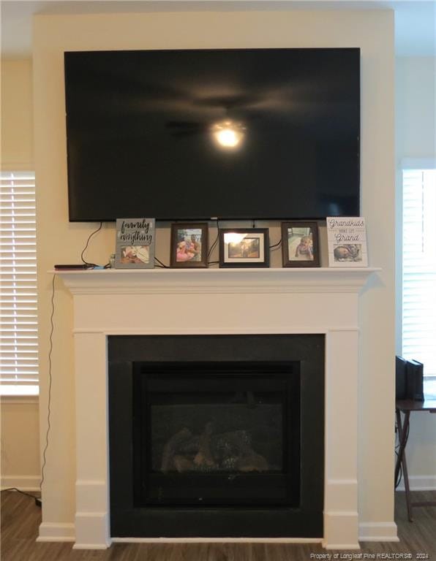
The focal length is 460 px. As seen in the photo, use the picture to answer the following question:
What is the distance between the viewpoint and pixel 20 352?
312 centimetres

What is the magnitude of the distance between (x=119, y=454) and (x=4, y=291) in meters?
1.40

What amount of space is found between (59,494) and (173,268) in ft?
4.51

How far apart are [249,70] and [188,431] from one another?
1931mm

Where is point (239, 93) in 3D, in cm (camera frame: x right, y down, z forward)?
(11, -96, 237)

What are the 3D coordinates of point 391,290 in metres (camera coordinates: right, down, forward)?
(0.92, 0.05, 2.46)

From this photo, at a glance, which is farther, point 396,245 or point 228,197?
point 396,245

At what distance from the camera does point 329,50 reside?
235cm

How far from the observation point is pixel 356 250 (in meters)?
2.37

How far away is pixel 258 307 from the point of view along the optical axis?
2398 millimetres

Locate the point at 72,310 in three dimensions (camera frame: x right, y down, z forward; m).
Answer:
(-0.78, 0.16, 2.49)

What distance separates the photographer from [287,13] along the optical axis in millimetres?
2393

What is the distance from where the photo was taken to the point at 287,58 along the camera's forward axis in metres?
2.36

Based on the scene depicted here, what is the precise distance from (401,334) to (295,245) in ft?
3.66

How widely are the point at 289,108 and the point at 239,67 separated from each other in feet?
1.07

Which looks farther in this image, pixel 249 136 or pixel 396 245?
pixel 396 245

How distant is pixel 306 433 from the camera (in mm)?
2441

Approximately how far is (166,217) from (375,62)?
4.45 ft

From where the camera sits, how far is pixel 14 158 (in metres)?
3.03

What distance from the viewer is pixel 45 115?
96.8 inches
